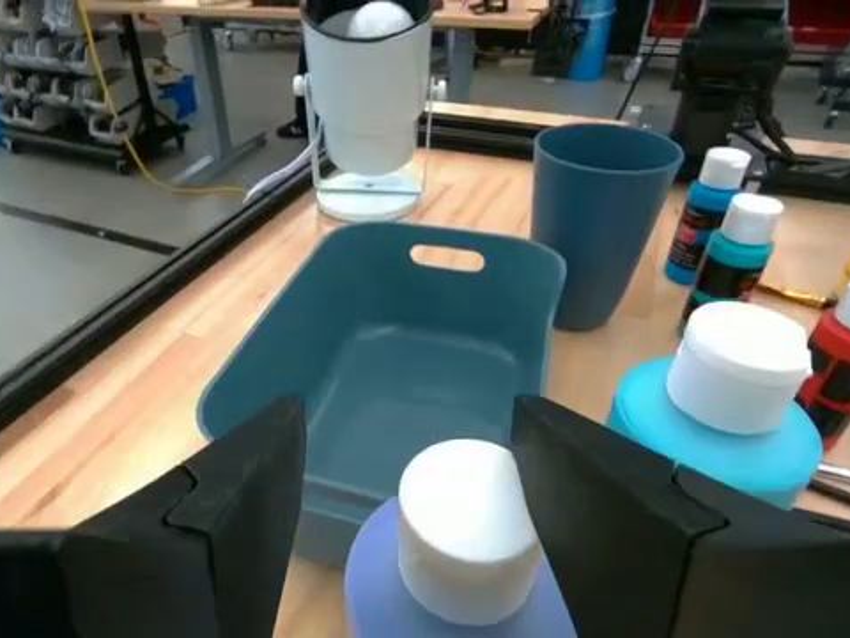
**Question:** If only the left half of the picture were kept, would the dark blue cup be cropped out?
**Answer:** Yes

**Question:** Suppose the left side of the image were blacked out. Would the dark blue cup be hidden?
**Answer:** No

**Question:** If they were exactly equal in size, which would fill less of the frame: the white cap at 739,373 or the dark blue cup?
**Answer:** The dark blue cup

**Question:** Ranked by vertical place in the image, with rank 1 nearest the top edge, which of the dark blue cup or the white cap at 739,373 has the lower-numbered rank?
**Answer:** The dark blue cup

**Question:** Were both items moved onto the same ray from the camera without changing their distances, which would be the occluder, the dark blue cup or the white cap at 739,373?
**Answer:** The white cap

